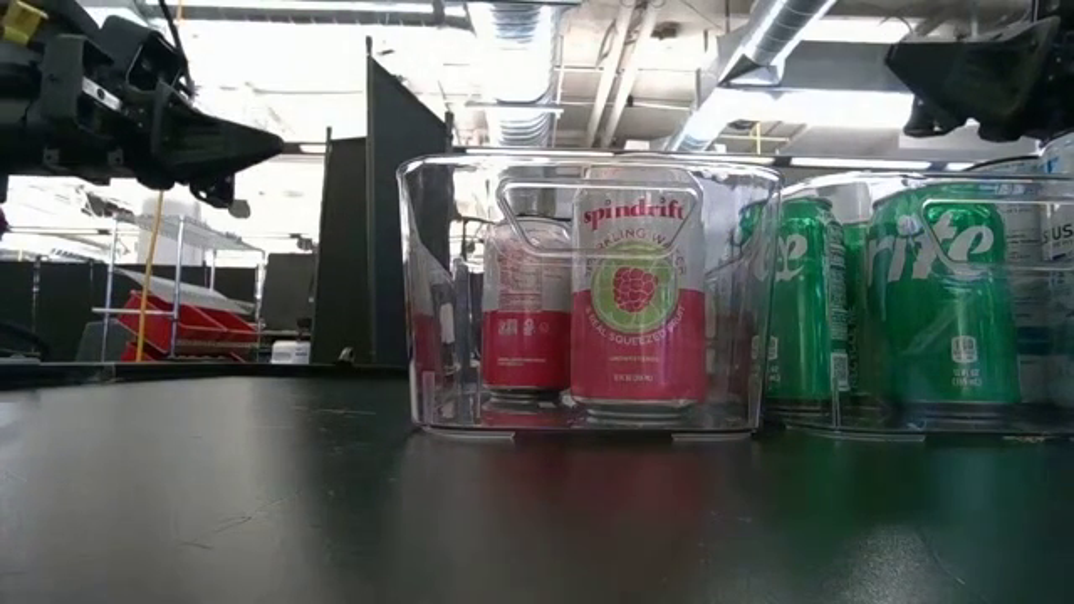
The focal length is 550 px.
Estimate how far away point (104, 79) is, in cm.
37.7
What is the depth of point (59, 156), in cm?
37.3
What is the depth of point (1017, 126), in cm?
36.3
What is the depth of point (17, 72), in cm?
38.6
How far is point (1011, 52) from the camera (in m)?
0.33
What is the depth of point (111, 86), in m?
0.38
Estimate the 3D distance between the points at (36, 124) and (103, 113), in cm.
7.1
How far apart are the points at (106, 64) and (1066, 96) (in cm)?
58.4
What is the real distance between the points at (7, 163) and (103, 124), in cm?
10.4
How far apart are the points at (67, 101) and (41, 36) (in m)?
0.14
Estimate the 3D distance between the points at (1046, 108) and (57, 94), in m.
0.57
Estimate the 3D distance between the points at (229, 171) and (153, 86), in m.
0.09
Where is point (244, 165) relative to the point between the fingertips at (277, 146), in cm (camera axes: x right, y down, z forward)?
-2.4, 1.4, -0.1
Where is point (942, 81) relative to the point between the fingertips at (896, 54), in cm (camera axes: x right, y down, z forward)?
2.2, 2.2, -1.0
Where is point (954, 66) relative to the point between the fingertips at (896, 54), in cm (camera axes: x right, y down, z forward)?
2.7, 1.3, -1.3
